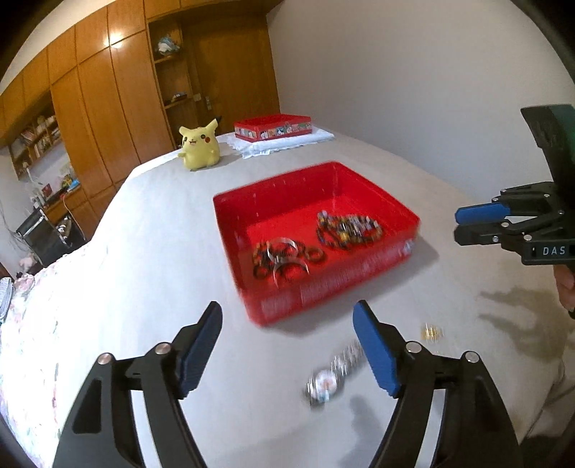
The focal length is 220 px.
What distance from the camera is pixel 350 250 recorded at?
1.062 ft

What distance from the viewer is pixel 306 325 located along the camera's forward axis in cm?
24.3

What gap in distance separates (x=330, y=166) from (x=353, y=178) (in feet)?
0.182

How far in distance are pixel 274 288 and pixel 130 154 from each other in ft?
7.189

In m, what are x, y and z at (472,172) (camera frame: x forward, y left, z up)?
(0.735, -0.870, 0.344)

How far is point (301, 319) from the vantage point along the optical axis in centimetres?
25.0

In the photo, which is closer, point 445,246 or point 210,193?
point 445,246

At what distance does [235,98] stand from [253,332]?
274.6 cm

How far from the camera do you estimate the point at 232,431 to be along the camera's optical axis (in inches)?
6.12

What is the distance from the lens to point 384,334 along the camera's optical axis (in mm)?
81

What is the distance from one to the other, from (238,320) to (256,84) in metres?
2.819

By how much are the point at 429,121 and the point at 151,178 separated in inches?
51.89

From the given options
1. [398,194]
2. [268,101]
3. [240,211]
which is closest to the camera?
[240,211]

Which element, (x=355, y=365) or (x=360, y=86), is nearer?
(x=355, y=365)

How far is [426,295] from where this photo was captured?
246 mm

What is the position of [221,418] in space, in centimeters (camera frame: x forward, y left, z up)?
(16.6, 6.8, -17.5)

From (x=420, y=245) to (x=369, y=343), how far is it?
288mm

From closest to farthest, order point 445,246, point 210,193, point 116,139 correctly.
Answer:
point 445,246, point 210,193, point 116,139

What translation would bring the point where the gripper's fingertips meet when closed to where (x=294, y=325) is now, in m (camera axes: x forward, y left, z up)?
(0.114, -0.007, -0.059)

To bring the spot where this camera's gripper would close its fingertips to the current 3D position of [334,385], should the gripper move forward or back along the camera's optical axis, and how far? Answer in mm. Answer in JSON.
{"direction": "forward", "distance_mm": 51}

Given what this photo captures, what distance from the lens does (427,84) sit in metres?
0.718

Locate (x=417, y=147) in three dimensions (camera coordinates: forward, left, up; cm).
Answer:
(99.9, -72.3, 54.7)

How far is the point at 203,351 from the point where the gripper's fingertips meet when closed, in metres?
0.061

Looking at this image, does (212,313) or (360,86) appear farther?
(360,86)

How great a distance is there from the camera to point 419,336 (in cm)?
20.6

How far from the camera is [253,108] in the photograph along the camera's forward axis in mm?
2354

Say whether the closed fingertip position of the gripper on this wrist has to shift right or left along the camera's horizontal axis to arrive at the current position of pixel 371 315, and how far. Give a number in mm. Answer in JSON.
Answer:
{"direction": "right", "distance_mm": 39}
